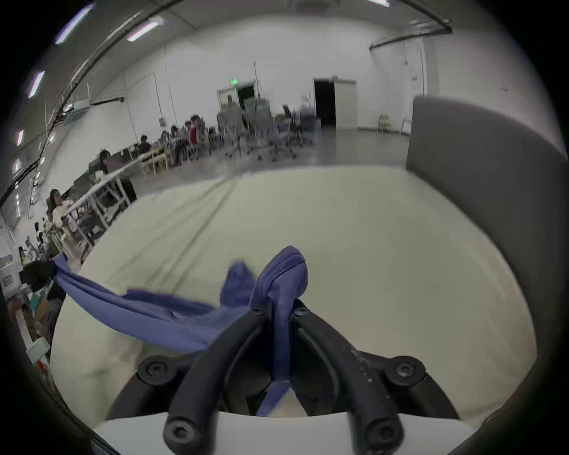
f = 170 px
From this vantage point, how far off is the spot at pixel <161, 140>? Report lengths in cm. 340 cm.
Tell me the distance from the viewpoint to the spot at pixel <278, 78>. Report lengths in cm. 403 cm.
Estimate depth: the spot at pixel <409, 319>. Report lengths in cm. 26 cm.
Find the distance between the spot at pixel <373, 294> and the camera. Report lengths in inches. 12 in.
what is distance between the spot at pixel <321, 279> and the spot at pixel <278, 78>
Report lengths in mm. 6124 mm.
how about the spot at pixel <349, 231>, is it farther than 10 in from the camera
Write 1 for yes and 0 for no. 1
